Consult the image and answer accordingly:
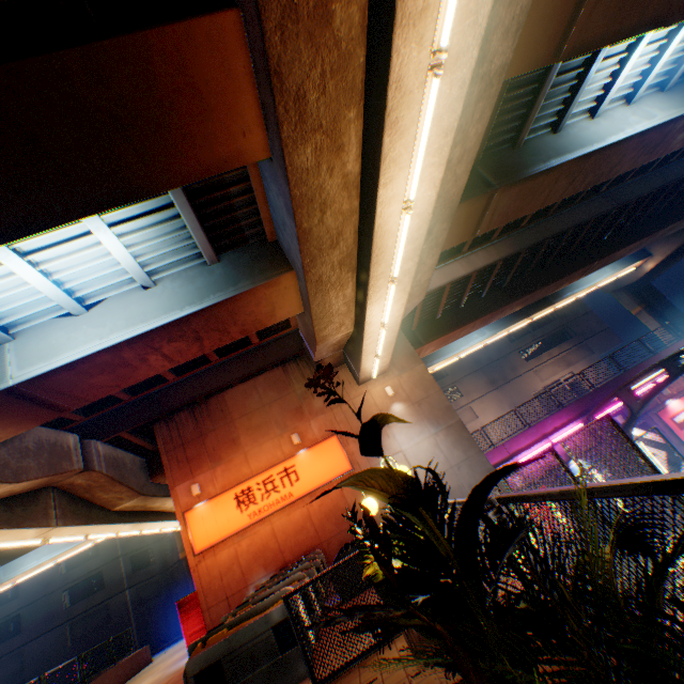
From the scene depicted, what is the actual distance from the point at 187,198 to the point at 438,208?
5937mm

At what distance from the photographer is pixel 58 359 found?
8.20m

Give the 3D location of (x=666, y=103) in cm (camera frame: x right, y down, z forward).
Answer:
(1189, -876, 1254)

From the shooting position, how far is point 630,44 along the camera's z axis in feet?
34.1

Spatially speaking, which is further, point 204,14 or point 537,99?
point 537,99

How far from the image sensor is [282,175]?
6074 millimetres

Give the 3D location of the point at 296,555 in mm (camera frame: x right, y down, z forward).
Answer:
(-1715, 8051, 12914)

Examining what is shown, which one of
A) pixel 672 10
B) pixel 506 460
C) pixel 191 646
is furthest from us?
pixel 506 460

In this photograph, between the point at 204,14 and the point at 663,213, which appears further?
the point at 663,213

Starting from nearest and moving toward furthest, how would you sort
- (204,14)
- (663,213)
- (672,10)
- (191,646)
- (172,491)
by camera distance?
(204,14) < (191,646) < (672,10) < (172,491) < (663,213)

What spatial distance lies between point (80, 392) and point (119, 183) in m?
6.49

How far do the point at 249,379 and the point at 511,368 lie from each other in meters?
37.1

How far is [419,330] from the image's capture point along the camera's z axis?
21.1m

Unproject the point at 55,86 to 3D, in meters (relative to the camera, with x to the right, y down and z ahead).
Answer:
(-3.56, -3.18, 4.25)

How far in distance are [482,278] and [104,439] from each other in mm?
21350

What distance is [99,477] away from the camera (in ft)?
46.1

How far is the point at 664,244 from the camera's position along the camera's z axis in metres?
29.1

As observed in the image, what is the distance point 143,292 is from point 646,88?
18.8 m

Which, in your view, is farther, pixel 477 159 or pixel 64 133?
pixel 477 159

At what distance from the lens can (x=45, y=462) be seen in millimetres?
11305

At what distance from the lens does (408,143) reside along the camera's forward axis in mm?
5672

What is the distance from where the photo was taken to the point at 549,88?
408 inches

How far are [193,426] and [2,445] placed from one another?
6155 millimetres
